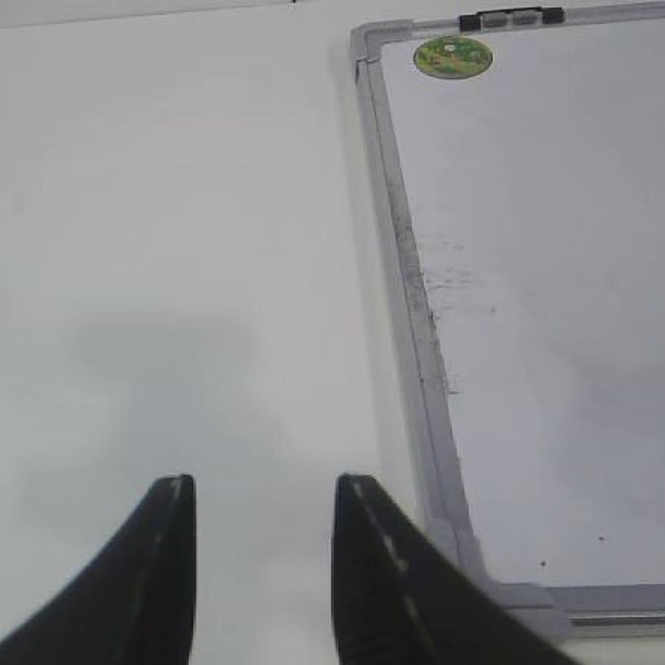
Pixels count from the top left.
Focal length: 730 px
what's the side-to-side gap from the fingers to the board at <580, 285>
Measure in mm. 174 mm right or so.
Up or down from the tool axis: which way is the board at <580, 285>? Shift down.
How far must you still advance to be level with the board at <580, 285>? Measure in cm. Roughly 28.6 cm.
